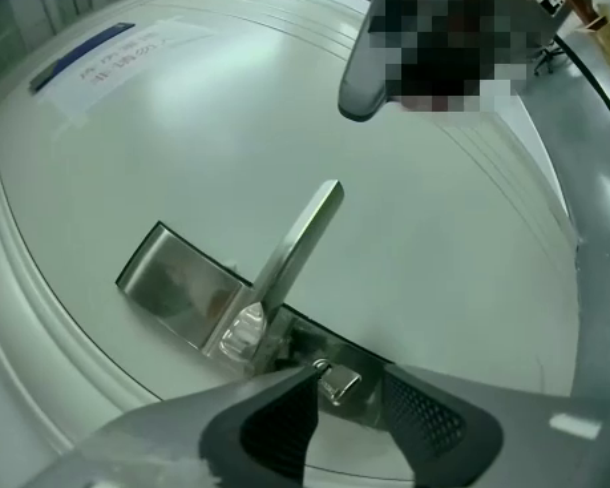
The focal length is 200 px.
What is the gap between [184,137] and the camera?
206 millimetres

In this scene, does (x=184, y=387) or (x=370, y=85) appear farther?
(x=184, y=387)

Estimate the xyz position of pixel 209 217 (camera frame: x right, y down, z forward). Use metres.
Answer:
(-0.090, -0.025, 0.185)

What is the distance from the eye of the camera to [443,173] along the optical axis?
0.255 m

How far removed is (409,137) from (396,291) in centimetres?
23.8

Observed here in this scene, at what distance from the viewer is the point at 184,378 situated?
0.452ft

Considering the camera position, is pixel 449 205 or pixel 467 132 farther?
pixel 467 132

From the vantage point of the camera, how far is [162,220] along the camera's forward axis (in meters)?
0.176

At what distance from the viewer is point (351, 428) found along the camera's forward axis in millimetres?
135

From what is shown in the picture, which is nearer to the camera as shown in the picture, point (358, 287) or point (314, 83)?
point (358, 287)

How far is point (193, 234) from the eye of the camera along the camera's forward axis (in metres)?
0.177

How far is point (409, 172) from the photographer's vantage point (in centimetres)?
24.2

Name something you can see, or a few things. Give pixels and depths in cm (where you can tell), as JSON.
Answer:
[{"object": "small metal key", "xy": [338, 383]}, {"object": "lever", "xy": [302, 237], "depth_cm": 13.1}, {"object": "plate", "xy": [178, 285], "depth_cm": 15.8}]

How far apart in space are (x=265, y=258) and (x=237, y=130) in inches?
6.05

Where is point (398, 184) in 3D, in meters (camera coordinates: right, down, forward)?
(0.115, -0.078, 0.232)

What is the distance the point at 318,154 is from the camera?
22.5cm

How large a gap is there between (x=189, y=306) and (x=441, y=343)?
256 millimetres

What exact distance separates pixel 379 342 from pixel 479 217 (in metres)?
0.258
